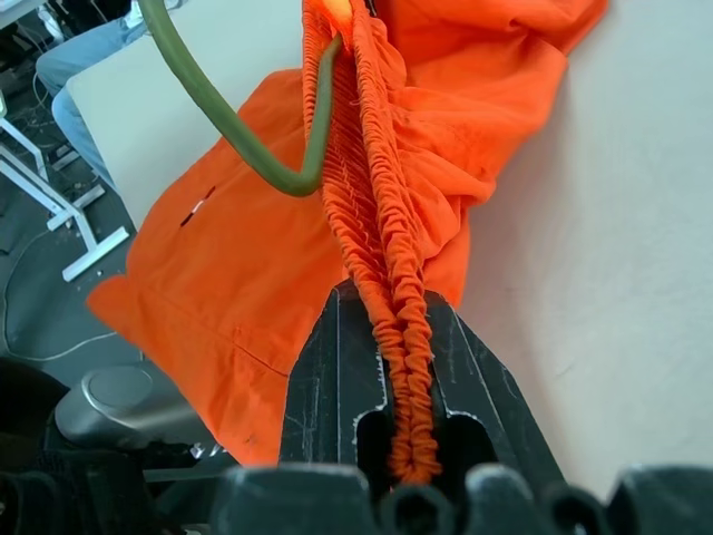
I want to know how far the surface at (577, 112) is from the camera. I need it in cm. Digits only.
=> 25.3
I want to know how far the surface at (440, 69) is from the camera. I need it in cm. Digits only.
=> 23.0
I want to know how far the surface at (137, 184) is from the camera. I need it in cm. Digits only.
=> 39.3
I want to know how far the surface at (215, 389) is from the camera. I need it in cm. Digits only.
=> 18.2
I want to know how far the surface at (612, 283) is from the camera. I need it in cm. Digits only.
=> 20.1
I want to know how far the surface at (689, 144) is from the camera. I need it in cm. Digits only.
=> 22.0
